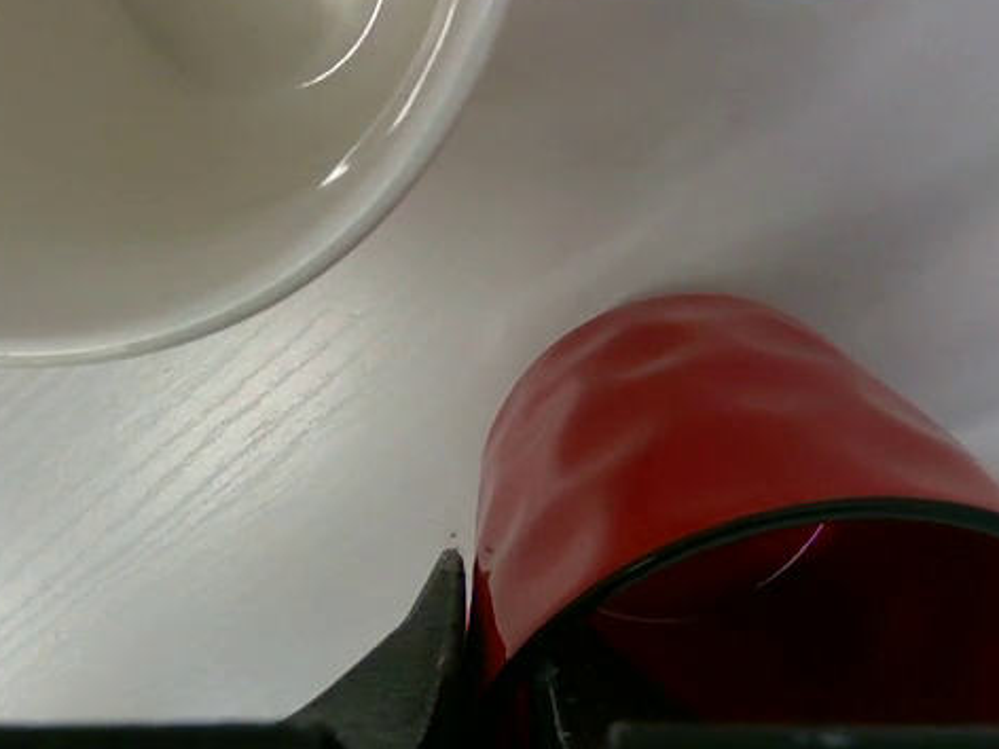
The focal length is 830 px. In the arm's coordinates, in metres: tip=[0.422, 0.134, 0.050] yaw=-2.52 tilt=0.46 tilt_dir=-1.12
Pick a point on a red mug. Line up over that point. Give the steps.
Red mug: at (724, 462)
Spot straight below the gripper: (498, 578)
Gap right in the picture ≈ 0.027 m
Gap up in the picture ≈ 0.036 m
Picture right, in the arm's axes = (cos(yaw), sin(yaw)) = (cos(-2.52), sin(-2.52)) = (-0.813, -0.582)
Picture up, in the arm's axes = (-sin(yaw), cos(yaw)) = (0.582, -0.813)
Move = gap right × picture right + gap up × picture up = 0.027 × (-0.813, -0.582) + 0.036 × (0.582, -0.813) = (-0.001, -0.045) m
Target = tip + move = (0.422, 0.134) + (-0.001, -0.045) = (0.421, 0.089) m
Length of the move = √((-0.001)² + (-0.045)²) = 0.045 m
Lined up before moving (within 0.02 m)? 0.045 ≥ 0.02, so no
